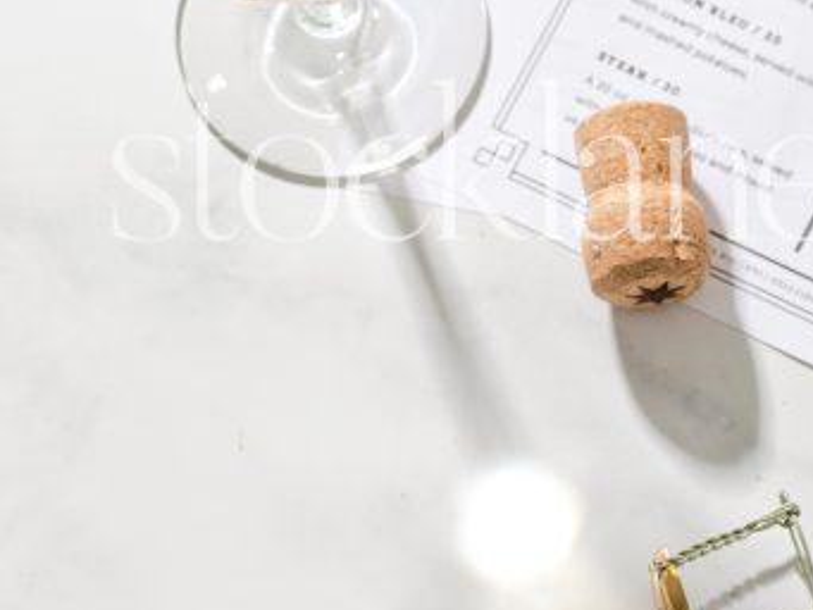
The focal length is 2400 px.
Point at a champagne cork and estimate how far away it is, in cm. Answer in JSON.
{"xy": [640, 206], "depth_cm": 55.0}
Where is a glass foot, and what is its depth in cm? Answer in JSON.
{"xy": [339, 72], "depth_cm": 59.5}
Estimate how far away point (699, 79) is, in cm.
58.0
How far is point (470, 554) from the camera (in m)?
0.558
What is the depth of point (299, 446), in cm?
56.4
